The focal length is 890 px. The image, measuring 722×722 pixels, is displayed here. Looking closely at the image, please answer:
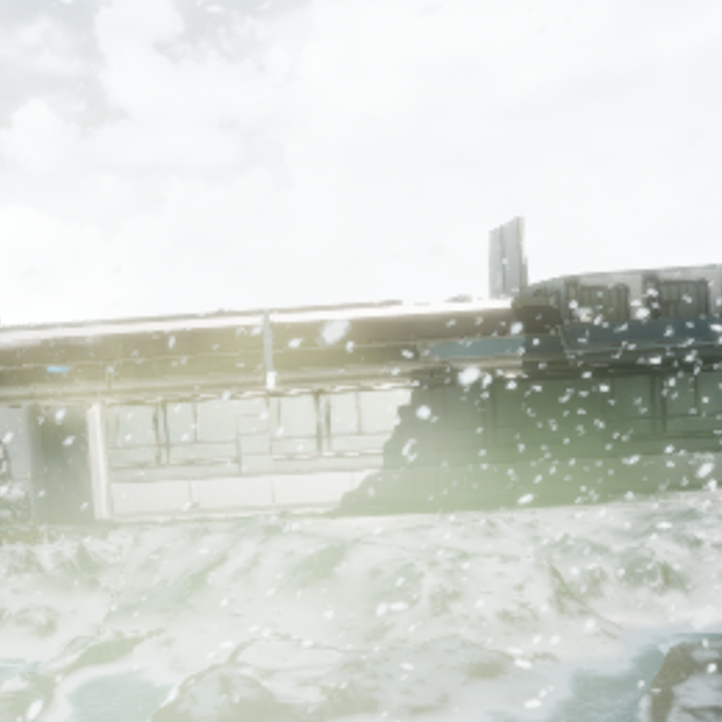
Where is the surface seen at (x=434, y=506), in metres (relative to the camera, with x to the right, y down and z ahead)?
(1.47, 3.32, 19.94)

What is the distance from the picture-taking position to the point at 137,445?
19.2 meters

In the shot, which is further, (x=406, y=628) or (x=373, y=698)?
(x=406, y=628)

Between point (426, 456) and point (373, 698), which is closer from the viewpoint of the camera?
point (373, 698)

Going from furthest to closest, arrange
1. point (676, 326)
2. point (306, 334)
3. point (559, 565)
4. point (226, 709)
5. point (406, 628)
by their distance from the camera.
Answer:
point (306, 334), point (676, 326), point (559, 565), point (406, 628), point (226, 709)

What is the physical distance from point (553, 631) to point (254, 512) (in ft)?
25.4

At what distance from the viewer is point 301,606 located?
14.8 m

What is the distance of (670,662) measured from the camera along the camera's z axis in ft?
38.9

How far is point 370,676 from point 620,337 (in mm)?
11038

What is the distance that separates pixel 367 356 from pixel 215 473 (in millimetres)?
8457

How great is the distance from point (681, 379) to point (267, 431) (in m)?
8.94

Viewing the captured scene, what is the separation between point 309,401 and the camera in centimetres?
1962

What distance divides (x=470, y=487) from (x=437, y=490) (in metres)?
0.72

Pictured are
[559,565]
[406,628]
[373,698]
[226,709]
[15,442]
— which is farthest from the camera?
[15,442]

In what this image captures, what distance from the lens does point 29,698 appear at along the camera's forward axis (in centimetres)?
1129

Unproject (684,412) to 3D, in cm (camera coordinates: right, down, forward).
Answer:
(673, 125, 2050)

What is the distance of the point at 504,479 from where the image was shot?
20092 millimetres

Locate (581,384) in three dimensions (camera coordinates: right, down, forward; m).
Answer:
(4.57, 0.64, 20.27)

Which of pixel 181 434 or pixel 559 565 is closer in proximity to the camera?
pixel 559 565

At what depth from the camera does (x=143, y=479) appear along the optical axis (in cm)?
1922

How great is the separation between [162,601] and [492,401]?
8.64 meters

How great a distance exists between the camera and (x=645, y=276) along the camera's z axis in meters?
22.5

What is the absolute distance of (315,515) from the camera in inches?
774
